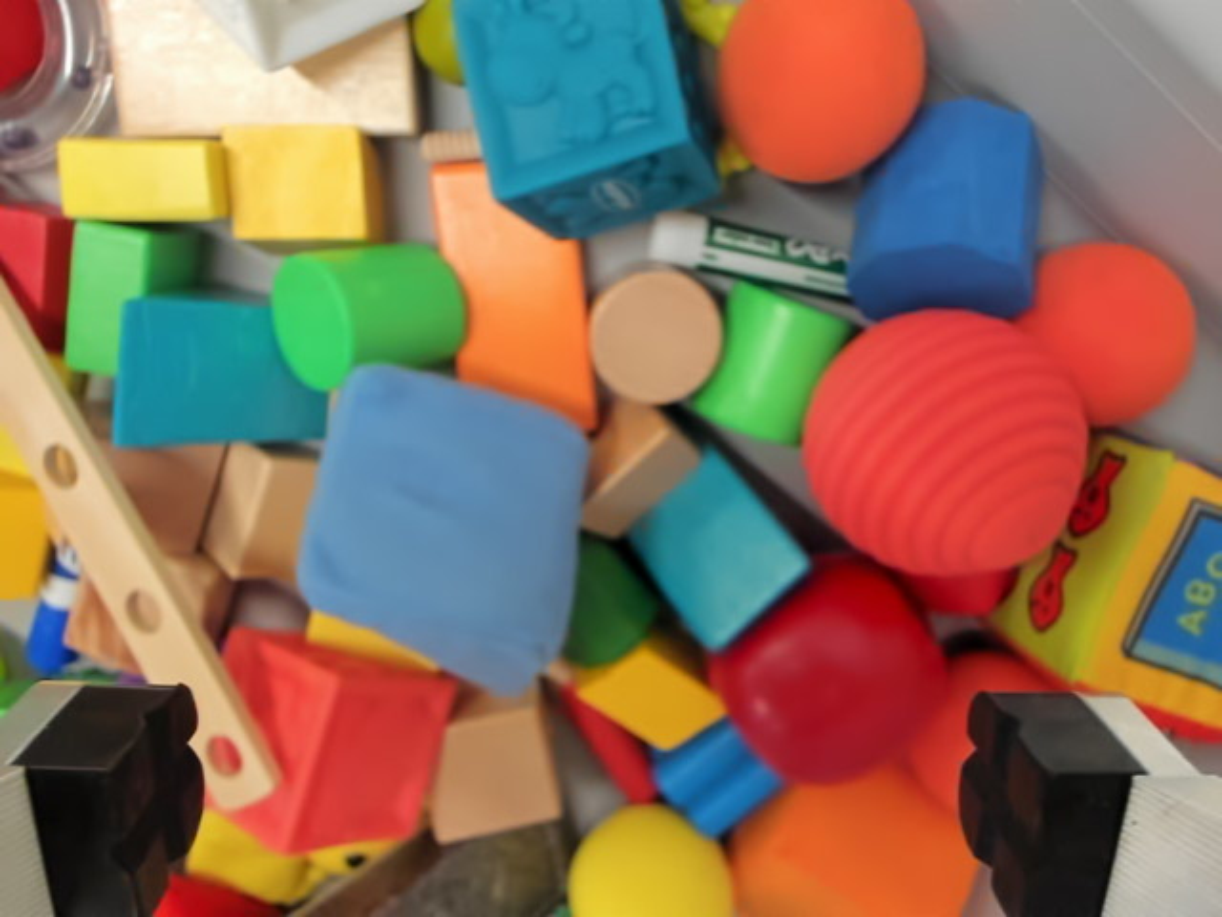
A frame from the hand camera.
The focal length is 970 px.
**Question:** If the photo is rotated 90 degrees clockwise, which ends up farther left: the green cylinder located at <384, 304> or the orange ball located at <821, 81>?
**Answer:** the green cylinder

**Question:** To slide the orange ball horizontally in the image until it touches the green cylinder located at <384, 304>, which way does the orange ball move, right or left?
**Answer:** left

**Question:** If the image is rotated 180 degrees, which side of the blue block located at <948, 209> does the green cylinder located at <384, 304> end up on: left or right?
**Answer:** right

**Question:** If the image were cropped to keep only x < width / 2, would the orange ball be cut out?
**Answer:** yes

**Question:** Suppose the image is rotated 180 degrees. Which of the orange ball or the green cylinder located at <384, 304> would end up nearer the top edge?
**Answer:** the green cylinder

